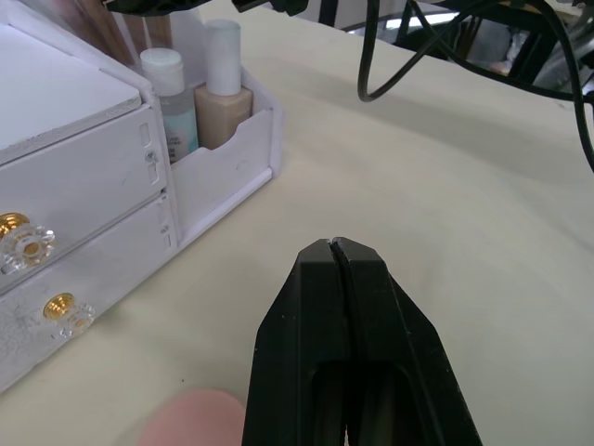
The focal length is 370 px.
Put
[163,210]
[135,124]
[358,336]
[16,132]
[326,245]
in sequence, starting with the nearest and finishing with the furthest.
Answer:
[358,336] → [326,245] → [16,132] → [135,124] → [163,210]

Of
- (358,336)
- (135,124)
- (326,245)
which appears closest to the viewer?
(358,336)

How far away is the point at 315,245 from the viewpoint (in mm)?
90

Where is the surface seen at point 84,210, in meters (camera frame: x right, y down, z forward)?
(-0.096, -0.004, 0.167)

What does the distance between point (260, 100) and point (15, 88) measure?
0.16 metres

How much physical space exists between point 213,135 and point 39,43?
4.38 inches

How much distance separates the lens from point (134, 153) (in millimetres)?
177

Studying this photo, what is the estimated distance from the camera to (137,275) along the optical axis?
0.727ft

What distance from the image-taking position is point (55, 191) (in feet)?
0.49

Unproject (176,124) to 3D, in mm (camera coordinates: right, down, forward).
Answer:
(-74, -59, 229)

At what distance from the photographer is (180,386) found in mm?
190

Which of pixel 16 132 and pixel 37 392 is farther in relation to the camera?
pixel 37 392

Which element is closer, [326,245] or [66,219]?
[326,245]

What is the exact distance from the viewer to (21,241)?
145 mm

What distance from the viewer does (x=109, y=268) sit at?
198 millimetres

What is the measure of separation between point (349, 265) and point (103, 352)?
181mm

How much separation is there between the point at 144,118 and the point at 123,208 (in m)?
0.05

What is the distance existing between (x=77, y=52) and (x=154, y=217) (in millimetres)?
92

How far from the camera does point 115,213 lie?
0.602 ft

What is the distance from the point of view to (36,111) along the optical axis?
5.82 inches

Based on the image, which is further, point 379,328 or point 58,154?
point 58,154

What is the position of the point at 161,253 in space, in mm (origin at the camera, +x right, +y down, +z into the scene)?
(-85, 22, 232)

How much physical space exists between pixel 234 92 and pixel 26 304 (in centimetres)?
18.4
